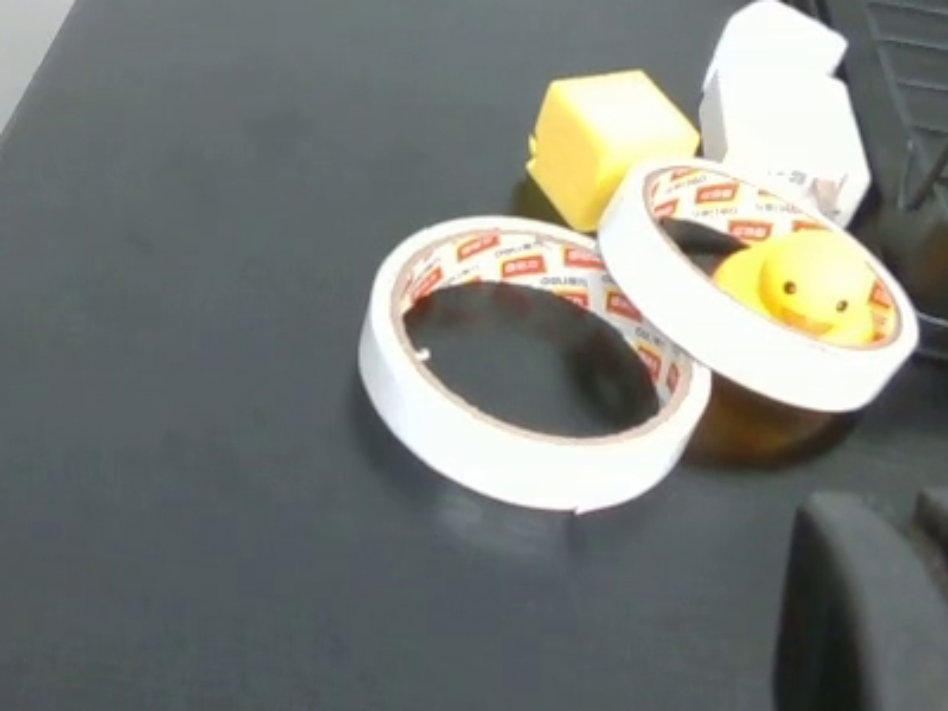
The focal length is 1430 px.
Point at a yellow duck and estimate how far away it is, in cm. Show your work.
Location: (802, 278)
Endpoints: (746, 249), (869, 305)
Size in pixels = √((869 − 746)² + (305 − 249)²) = 135 px
Actual size ≈ 3.6 cm
Depth = focal length × actual size / size in pixels = 1430 × 3.6 / 135 = 38.1 cm
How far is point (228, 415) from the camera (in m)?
0.36
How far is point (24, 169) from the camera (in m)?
0.42
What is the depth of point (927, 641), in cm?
8.8
